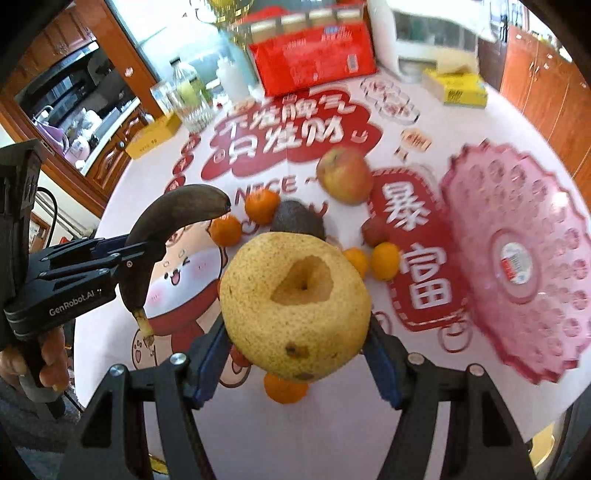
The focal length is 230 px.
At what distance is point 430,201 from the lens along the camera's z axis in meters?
0.240

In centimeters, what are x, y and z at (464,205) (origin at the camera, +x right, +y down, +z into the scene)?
(17.8, -5.2, 18.7)

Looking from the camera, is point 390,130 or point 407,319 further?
point 390,130

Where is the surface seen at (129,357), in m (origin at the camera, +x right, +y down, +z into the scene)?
(-0.255, 0.158, 0.250)

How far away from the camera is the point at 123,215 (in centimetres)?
40.5

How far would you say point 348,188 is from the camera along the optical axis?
0.231 meters

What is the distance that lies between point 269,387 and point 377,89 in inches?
22.02

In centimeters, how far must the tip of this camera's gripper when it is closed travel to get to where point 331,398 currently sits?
11.8

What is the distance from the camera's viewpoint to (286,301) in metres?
0.087

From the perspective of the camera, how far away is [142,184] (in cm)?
43.6

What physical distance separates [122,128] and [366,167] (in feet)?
5.919

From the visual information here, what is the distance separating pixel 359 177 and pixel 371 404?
232 mm

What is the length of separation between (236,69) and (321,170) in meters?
0.454

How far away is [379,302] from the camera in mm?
210

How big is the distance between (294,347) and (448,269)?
0.207 m

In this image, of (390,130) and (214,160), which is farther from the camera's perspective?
(214,160)

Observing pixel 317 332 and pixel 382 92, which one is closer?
pixel 317 332

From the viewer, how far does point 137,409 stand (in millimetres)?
54

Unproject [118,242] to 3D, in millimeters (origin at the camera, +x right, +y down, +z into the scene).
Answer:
(-159, -11, 156)

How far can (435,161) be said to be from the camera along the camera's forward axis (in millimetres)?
263

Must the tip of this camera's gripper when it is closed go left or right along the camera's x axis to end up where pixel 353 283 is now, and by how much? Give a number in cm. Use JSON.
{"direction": "right", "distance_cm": 2.4}

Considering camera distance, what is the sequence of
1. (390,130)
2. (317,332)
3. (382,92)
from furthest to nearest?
(382,92) > (390,130) > (317,332)

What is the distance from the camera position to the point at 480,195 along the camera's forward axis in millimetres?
194

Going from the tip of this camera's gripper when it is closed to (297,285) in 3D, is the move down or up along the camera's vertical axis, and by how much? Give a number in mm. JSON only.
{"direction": "up", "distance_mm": 24}

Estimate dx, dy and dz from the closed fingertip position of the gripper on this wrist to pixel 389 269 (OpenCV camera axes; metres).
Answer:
(0.086, -0.022, 0.070)

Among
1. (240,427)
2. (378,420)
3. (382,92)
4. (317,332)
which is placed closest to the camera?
(317,332)

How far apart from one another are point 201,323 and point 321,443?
19.1 centimetres
